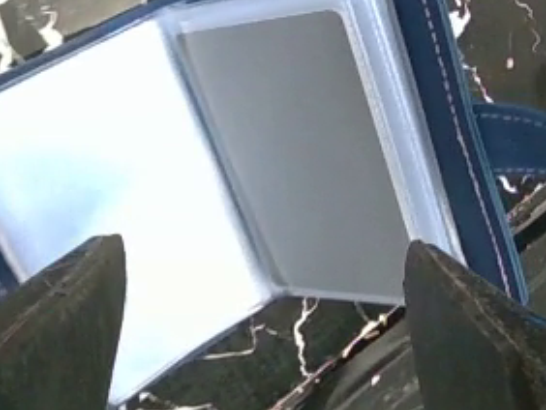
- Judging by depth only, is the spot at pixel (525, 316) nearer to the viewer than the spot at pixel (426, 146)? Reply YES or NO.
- YES.
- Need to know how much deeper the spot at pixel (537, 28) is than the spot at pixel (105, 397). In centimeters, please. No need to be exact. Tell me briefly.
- 14 centimetres, approximately.
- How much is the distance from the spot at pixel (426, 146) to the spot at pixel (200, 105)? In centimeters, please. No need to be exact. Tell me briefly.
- About 7 centimetres, straight-line.
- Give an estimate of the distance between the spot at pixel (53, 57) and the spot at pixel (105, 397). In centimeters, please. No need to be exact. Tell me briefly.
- Somewhere around 10 centimetres.
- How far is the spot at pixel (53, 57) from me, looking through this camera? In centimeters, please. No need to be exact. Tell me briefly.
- 20 centimetres from the camera.
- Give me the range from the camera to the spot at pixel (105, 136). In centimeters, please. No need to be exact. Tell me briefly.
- The spot at pixel (105, 136) sits about 20 centimetres away.
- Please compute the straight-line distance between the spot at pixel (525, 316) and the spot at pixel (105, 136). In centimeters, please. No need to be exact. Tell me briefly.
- approx 13 centimetres
